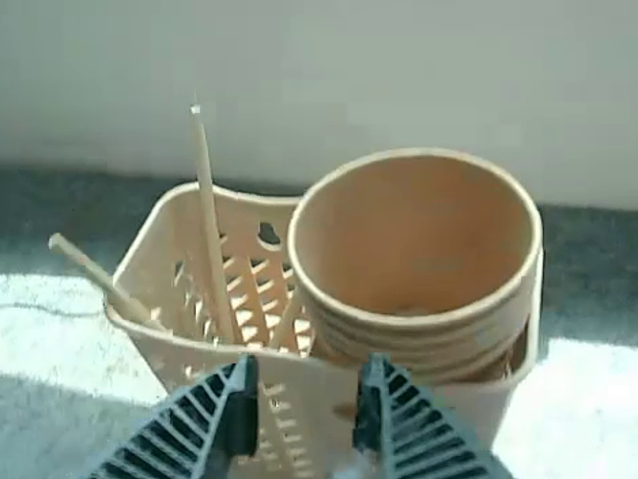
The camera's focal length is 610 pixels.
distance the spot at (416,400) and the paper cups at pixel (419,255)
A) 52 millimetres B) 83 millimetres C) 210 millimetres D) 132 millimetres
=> D
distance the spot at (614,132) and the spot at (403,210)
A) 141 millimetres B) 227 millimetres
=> B
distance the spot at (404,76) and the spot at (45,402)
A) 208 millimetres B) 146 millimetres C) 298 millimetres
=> C
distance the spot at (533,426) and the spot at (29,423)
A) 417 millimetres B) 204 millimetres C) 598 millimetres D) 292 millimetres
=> D
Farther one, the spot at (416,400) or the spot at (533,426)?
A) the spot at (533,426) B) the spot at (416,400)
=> A
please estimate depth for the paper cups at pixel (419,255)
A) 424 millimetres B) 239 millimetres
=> B
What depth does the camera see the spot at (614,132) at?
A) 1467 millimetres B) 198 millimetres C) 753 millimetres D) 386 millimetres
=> D
